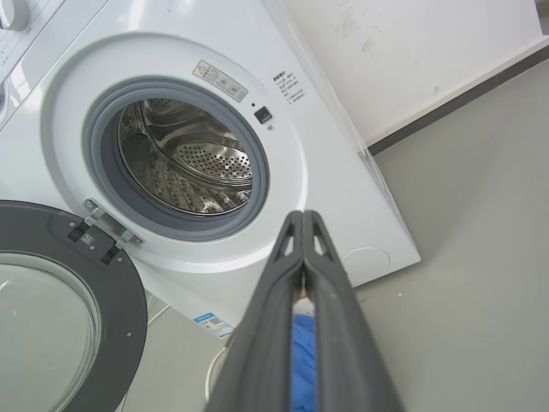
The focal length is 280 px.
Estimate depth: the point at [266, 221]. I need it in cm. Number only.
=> 59.5
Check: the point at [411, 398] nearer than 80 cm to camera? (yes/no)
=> yes
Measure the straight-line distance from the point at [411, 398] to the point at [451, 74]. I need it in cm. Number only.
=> 96.9
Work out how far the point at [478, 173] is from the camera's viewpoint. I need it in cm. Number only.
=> 71.4
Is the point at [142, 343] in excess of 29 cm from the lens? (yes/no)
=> yes
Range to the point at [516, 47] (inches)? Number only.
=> 32.7
